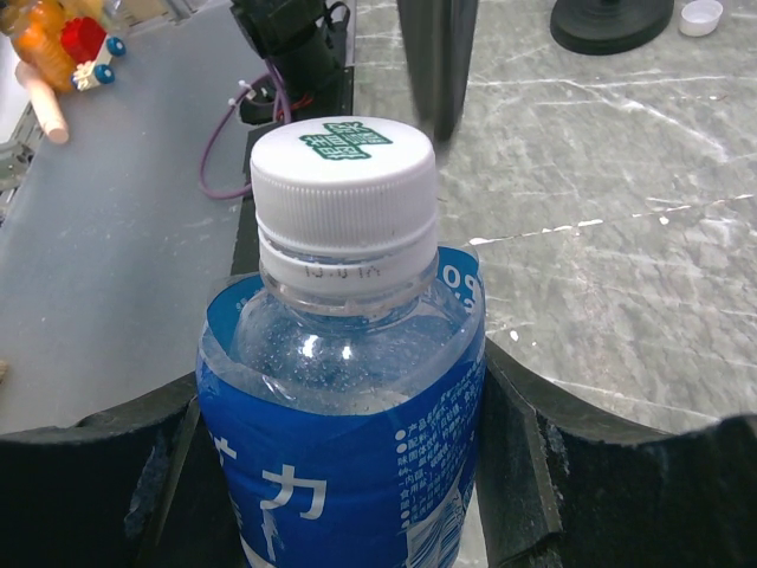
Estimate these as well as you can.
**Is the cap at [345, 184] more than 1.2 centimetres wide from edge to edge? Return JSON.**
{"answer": true}

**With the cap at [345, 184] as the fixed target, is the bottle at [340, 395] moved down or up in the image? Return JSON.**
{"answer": "up"}

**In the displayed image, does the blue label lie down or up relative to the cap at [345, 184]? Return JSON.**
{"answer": "down"}

